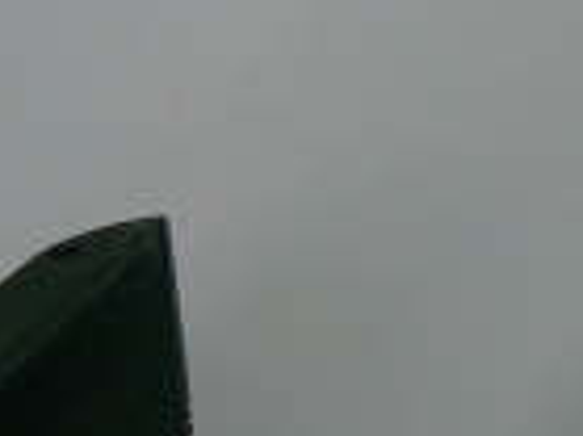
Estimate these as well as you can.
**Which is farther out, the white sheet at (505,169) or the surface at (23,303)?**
The white sheet at (505,169).

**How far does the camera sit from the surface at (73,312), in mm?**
81mm.

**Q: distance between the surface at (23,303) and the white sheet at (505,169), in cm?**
~17.9cm

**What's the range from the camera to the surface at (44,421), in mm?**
77mm, roughly.

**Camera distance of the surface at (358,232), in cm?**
Estimated at 24.1cm.

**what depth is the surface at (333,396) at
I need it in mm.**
213mm or so.

